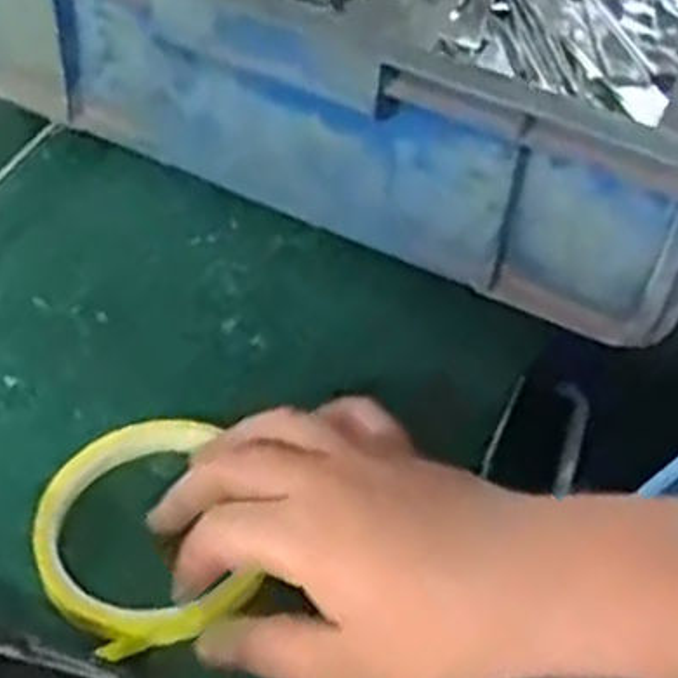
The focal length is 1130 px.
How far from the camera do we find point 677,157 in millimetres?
426

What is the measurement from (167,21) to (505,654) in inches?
11.90

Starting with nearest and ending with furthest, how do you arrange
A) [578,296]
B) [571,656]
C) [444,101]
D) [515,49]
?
[571,656] < [444,101] < [578,296] < [515,49]

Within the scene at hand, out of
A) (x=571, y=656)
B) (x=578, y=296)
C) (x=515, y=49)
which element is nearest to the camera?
(x=571, y=656)

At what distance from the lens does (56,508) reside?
1.448ft

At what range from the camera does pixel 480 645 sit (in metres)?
0.384

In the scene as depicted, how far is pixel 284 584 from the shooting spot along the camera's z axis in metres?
0.398

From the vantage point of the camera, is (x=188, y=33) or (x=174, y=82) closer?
(x=188, y=33)

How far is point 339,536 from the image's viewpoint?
39.4 centimetres

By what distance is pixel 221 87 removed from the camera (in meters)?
0.548

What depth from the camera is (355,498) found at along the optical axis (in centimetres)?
39.9

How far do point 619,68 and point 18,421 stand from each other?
15.69 inches

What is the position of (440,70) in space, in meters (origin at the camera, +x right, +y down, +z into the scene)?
(0.041, -0.109, 0.454)

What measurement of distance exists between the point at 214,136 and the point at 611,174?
21.0 centimetres

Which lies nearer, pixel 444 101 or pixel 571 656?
pixel 571 656

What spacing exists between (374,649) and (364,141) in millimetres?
237

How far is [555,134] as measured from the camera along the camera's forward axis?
451 mm

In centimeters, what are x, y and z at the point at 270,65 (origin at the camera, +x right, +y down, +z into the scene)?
(-3.0, -12.0, 49.0)

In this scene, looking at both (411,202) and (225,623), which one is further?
(411,202)

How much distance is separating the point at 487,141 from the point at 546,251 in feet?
0.192

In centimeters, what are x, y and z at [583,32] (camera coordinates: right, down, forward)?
(14.4, -18.1, 65.5)

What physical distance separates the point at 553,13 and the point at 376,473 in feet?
1.277

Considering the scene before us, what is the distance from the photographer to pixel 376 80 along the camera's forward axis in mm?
468
